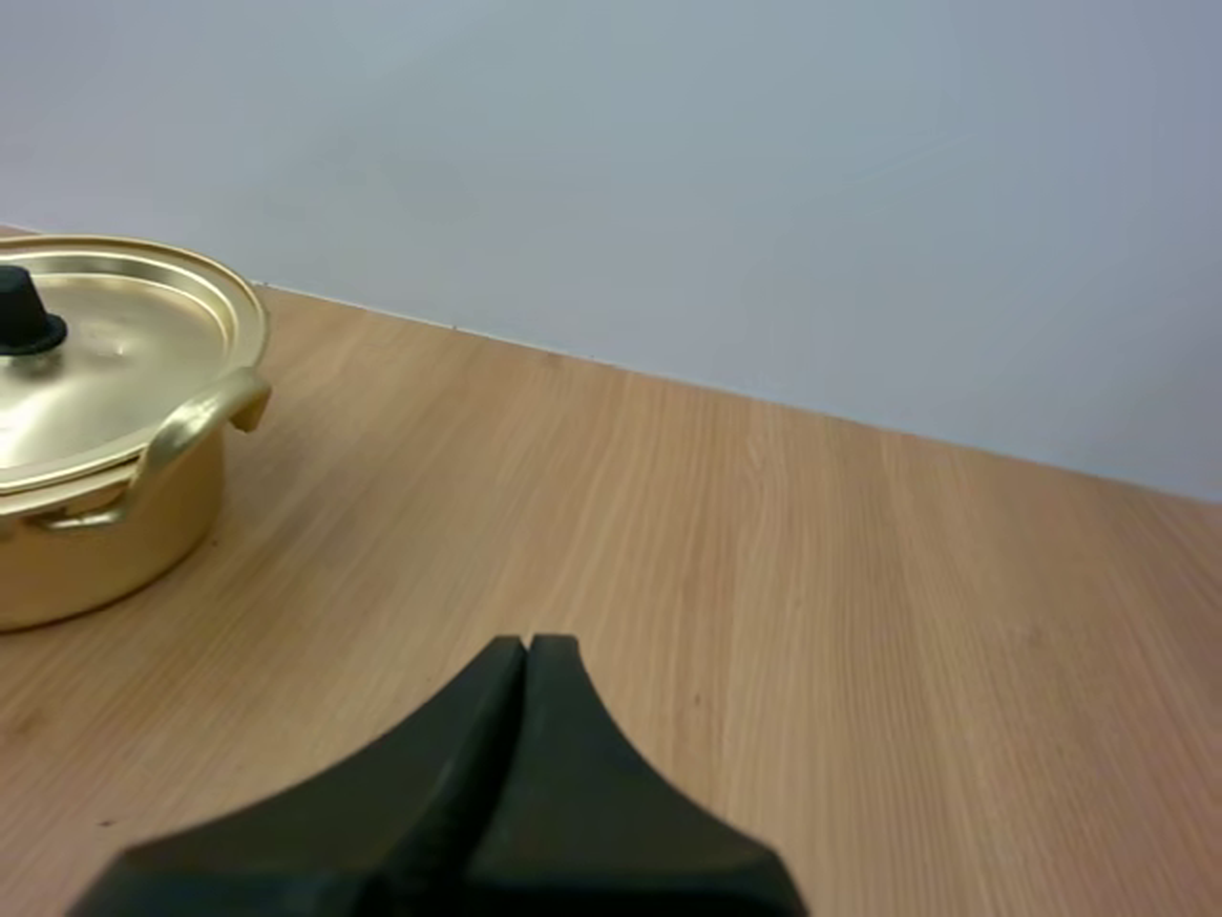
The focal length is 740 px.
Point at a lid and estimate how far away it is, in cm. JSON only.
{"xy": [117, 325], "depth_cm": 29.0}
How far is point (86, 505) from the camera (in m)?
0.236
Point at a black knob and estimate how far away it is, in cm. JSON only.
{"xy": [31, 333], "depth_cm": 26.5}
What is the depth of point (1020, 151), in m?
0.378
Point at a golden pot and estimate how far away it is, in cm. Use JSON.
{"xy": [125, 377], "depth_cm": 26.9}
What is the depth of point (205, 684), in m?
0.257
